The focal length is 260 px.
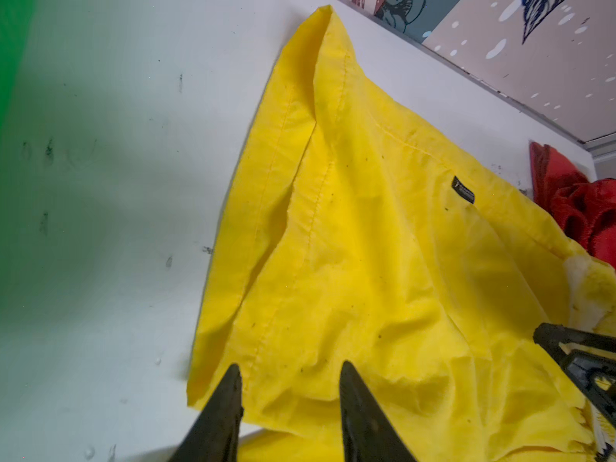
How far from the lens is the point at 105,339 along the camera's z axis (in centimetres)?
13.2

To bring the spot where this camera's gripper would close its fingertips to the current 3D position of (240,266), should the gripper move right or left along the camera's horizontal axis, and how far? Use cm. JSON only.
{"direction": "left", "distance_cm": 3.9}

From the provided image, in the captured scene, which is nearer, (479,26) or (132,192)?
(132,192)

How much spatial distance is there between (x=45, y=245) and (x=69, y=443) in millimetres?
92

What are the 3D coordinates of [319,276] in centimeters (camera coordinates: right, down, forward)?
(0.8, 3.2, 20.1)

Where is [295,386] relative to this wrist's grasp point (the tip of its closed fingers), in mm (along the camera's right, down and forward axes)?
(-1, 48, 80)

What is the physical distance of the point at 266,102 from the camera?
205 millimetres

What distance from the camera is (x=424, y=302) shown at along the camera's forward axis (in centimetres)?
22.8

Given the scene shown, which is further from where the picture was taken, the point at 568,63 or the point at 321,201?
the point at 568,63

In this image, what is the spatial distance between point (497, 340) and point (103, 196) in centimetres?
38.1

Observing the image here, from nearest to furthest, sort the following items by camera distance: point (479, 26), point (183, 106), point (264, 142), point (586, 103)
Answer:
point (183, 106)
point (264, 142)
point (479, 26)
point (586, 103)

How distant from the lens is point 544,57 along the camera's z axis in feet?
1.39

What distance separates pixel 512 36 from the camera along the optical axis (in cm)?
38.4

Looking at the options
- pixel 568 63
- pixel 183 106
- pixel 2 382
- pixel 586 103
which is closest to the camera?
pixel 2 382

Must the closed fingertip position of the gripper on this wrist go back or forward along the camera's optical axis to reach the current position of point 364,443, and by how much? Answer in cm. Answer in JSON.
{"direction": "back", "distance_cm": 2.7}

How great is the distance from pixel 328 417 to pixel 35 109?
0.806ft

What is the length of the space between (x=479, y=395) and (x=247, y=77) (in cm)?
34.8

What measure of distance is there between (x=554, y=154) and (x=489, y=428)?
15.54 inches

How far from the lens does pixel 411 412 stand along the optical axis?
0.21m

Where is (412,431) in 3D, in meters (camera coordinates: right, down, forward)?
(0.080, 0.145, 0.210)

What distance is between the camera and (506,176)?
1.302 feet

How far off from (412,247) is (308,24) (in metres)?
0.20

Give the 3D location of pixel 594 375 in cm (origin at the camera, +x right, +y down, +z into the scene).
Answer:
(18.3, 8.7, 18.2)

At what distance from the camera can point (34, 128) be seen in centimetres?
12.9

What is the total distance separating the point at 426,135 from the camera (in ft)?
0.97

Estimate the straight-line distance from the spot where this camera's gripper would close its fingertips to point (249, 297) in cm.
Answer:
8.2

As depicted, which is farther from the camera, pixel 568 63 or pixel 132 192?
pixel 568 63
